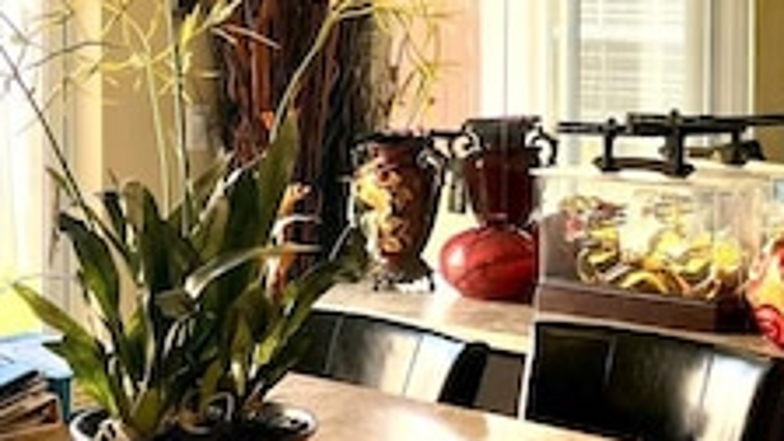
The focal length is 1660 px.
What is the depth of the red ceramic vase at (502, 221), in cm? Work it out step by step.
Opposite edges: (507, 116), (482, 302)
Real size ≈ 39.8 cm
Apparent size = sqrt((507 - 482)^2 + (302 - 116)^2) = 188 px
Depth = focal length * real size / apparent size = 1660 * 39.8 / 188 = 351.4 cm
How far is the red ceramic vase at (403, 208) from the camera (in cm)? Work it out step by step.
Opposite edges: (406, 131), (384, 287)
Real size ≈ 33.5 cm
Apparent size = sqrt((406 - 384)^2 + (287 - 131)^2) = 158 px
Depth = focal length * real size / apparent size = 1660 * 33.5 / 158 = 352.0 cm
